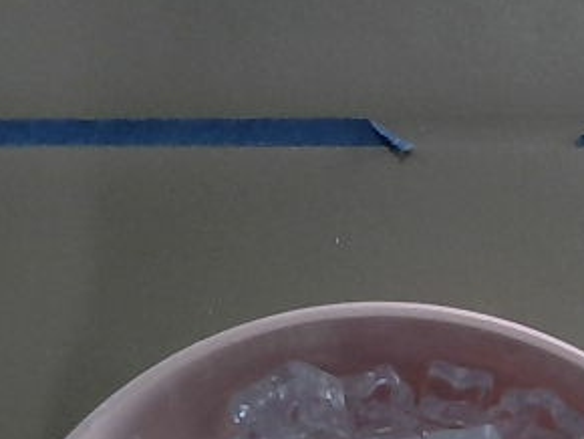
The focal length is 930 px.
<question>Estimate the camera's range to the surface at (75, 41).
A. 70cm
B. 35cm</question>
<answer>B</answer>
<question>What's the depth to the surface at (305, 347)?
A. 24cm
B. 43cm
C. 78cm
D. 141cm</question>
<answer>A</answer>
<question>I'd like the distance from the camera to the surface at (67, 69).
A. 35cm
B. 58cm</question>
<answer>A</answer>
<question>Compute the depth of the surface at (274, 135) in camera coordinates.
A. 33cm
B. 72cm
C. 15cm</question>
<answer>A</answer>
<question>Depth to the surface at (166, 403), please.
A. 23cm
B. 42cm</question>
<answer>A</answer>
